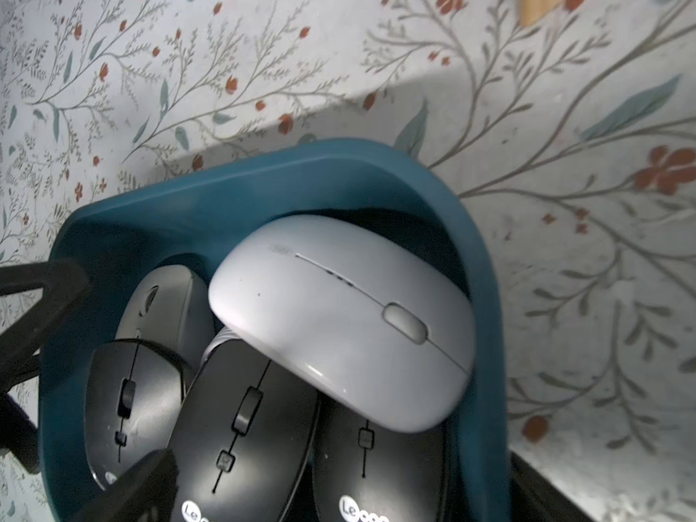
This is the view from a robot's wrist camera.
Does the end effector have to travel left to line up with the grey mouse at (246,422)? yes
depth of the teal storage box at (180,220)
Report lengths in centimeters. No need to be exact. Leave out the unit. 16
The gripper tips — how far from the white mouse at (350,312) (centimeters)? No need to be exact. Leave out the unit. 4
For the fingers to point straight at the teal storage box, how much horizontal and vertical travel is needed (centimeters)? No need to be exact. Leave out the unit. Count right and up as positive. (-8, +4)
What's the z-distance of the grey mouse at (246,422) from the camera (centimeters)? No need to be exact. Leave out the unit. 12
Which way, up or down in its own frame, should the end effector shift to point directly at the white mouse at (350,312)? up
